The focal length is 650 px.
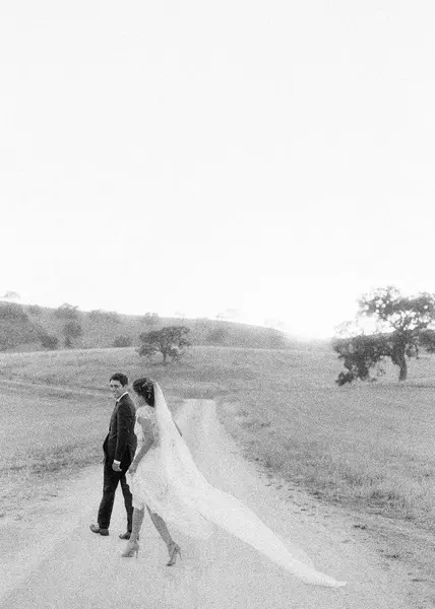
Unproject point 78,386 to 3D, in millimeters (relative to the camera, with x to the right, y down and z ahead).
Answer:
(-15155, 8938, 71375)

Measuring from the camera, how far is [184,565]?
8.09 metres

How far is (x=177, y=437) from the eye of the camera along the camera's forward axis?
8.72 meters

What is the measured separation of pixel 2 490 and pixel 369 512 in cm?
767

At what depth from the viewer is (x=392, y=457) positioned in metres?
21.3

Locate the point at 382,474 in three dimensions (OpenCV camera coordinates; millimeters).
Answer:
(4246, 4376, 16797)

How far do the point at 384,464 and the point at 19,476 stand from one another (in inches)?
406

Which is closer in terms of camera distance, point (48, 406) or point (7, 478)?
point (7, 478)

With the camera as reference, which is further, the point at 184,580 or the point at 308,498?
the point at 308,498

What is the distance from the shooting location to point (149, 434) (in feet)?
27.9

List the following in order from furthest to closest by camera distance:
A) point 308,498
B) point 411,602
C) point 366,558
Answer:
point 308,498
point 366,558
point 411,602

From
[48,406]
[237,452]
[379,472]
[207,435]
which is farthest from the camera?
[48,406]

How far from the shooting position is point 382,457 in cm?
2092

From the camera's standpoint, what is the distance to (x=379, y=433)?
29234mm

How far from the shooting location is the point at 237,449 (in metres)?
23.8

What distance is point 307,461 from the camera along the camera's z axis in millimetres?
19531

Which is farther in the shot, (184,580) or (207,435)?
(207,435)

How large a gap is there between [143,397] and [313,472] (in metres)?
9.89

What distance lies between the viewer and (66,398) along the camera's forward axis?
57.4m

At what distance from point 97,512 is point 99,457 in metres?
9.70

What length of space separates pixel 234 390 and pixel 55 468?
2218 inches

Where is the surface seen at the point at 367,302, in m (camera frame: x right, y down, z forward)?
(15.23, -0.15, 66.38)

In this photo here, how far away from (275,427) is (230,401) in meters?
26.5
